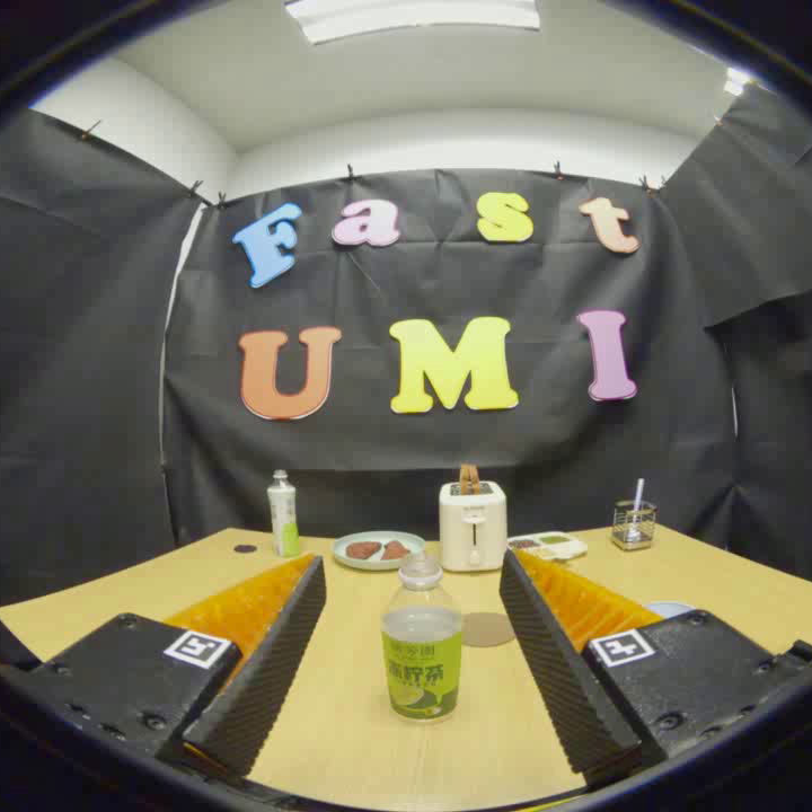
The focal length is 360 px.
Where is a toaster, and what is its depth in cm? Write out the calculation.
Location: (473, 524)
Edges: (440, 527), (507, 524)
Size in pixels = sqrt((507 - 440)^2 + (527 - 524)^2) = 67 px
Actual size: about 11.8 cm
Depth = focal length * actual size / size in pixels = 360 * 11.8 / 67 = 63.4 cm
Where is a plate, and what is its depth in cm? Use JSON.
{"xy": [378, 548], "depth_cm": 70.9}
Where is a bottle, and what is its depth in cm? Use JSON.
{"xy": [422, 643], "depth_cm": 19.4}
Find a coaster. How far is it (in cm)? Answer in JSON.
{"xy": [490, 629], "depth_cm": 38.0}
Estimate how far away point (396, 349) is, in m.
0.93
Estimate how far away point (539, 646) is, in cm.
8.5
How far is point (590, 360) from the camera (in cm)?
88.3
